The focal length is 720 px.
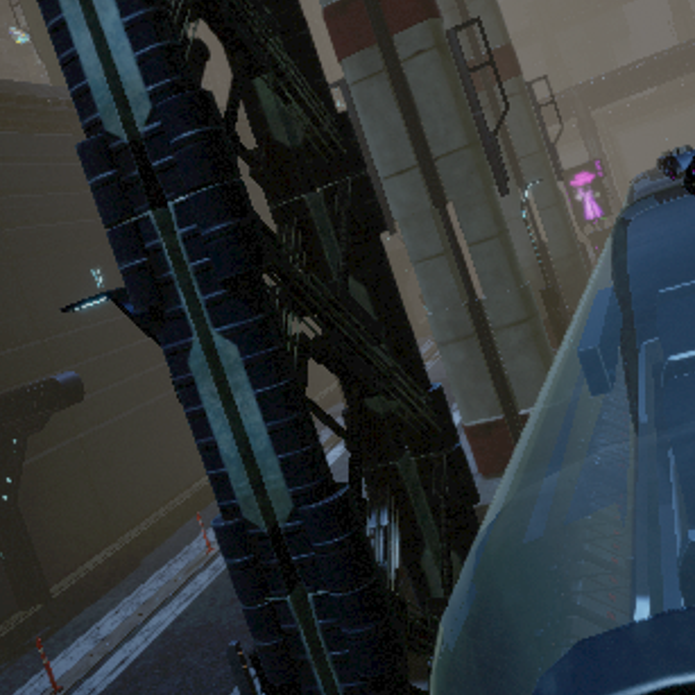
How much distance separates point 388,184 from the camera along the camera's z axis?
14503 mm

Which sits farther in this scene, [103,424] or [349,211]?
[103,424]

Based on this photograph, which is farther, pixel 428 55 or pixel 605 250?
pixel 605 250

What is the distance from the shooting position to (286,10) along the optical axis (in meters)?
7.11

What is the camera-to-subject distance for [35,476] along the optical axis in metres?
18.9

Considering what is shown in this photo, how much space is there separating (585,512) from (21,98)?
806 inches

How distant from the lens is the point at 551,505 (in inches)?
510

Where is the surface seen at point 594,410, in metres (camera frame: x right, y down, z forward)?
(4.70, 1.15, 13.76)

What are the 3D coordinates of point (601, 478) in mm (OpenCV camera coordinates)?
(3958, 1992, 11374)

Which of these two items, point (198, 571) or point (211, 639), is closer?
point (211, 639)

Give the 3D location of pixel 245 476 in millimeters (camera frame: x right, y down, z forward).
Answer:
(-735, 915, 5418)

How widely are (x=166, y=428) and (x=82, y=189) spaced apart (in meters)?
8.13

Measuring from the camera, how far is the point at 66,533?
19.6 metres

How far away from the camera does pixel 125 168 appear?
5186mm

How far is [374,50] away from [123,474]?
46.8 feet

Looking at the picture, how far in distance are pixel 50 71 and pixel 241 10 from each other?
27667mm

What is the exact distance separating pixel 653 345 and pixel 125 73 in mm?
5388

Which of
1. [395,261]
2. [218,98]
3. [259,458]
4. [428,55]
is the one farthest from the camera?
[218,98]

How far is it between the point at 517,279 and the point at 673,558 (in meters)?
8.71

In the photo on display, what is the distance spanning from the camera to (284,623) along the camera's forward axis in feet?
18.5

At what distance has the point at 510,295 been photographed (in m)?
14.1

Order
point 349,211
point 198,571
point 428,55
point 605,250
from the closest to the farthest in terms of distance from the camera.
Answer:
point 349,211
point 428,55
point 198,571
point 605,250

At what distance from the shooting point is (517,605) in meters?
10.3
